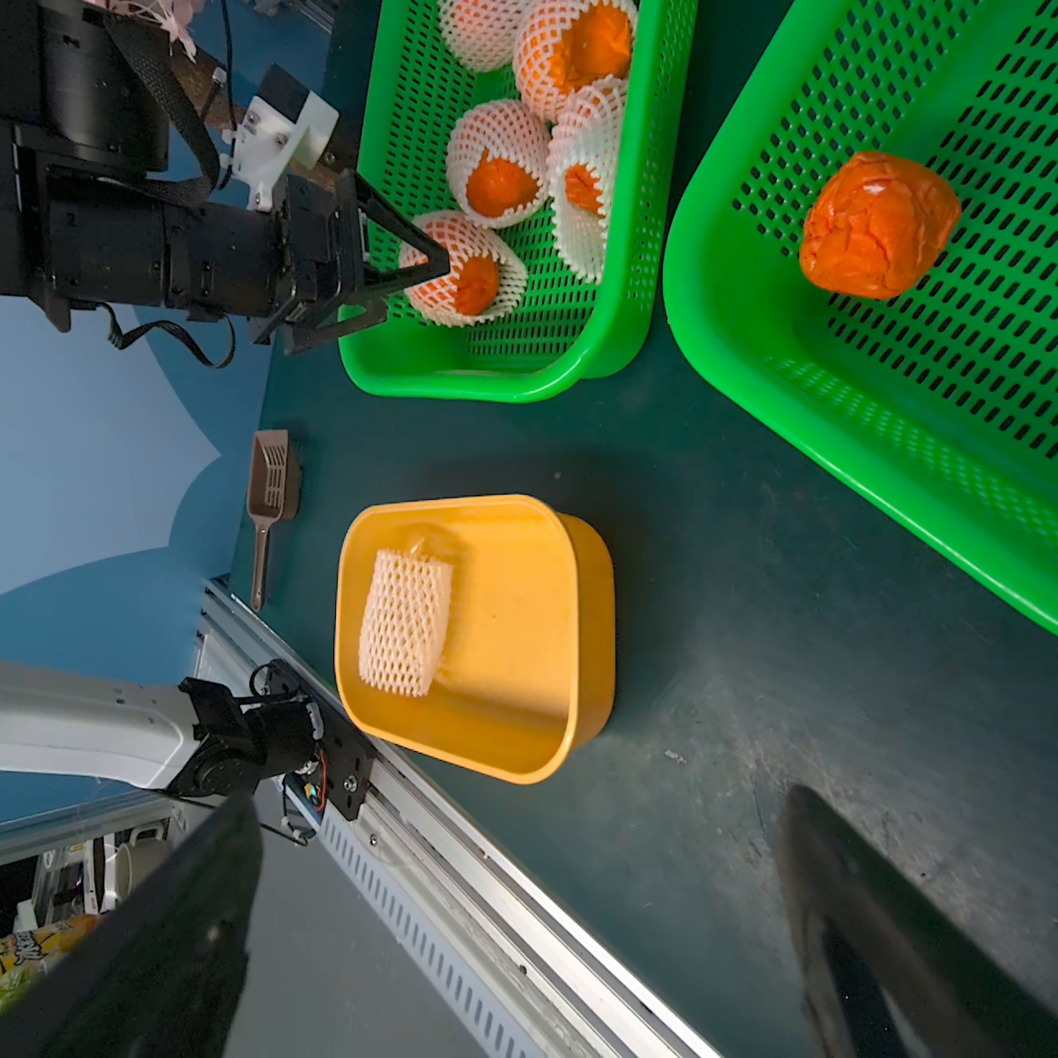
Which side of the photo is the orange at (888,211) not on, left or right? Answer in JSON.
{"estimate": "left"}
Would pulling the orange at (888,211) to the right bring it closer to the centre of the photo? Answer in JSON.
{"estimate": "no"}
